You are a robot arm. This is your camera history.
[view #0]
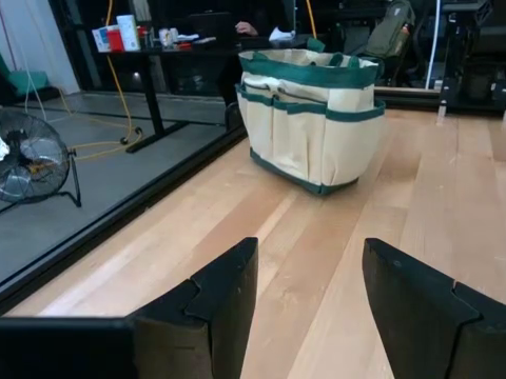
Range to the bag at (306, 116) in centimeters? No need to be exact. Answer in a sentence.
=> The bag at (306, 116) sits about 36 cm away.
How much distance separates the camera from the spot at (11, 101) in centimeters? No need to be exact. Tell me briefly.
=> 324 cm.
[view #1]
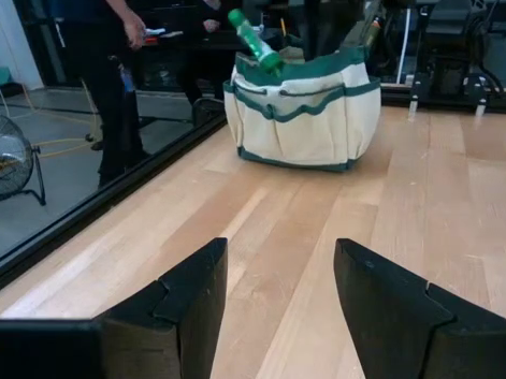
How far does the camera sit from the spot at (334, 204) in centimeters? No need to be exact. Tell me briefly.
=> 38 cm from the camera.
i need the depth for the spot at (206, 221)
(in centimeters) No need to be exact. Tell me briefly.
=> 36 cm or so.
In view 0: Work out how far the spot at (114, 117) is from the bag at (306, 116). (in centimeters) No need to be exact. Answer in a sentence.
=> I get 359 cm.
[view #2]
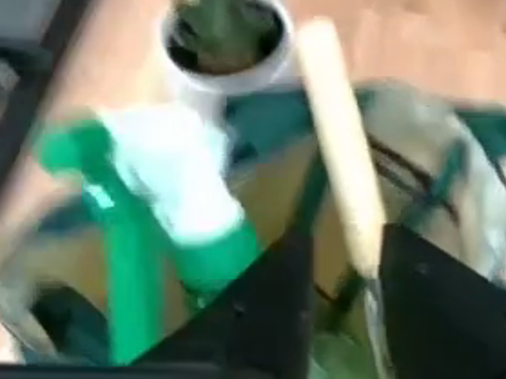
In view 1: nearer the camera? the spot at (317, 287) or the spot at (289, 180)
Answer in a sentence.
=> I'd say the spot at (317, 287).
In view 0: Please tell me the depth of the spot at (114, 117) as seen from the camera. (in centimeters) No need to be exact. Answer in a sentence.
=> That's 357 cm.
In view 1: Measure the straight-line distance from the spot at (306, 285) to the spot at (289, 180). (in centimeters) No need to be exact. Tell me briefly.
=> Roughly 17 cm in a straight line.
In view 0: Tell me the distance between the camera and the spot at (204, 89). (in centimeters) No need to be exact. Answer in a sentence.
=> That's 359 cm.
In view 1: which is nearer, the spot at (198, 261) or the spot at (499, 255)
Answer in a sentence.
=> Pretty sure it's the spot at (198, 261).
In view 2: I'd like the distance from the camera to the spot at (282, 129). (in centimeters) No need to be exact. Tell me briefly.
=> Somewhere near 21 cm.
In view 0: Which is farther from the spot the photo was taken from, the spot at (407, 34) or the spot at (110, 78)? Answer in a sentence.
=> I think the spot at (110, 78).
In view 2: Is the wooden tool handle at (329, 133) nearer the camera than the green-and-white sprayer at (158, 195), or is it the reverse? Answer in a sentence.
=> It's the green-and-white sprayer.
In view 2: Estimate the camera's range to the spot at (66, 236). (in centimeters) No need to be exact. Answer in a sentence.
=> I'd estimate 19 cm.
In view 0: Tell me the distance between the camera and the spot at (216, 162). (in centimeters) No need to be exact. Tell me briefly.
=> Roughly 50 cm from the viewpoint.
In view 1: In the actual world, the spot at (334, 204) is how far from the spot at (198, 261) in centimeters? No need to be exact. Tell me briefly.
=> About 31 cm apart.
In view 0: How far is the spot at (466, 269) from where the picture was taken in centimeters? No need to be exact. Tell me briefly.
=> 27 cm from the camera.
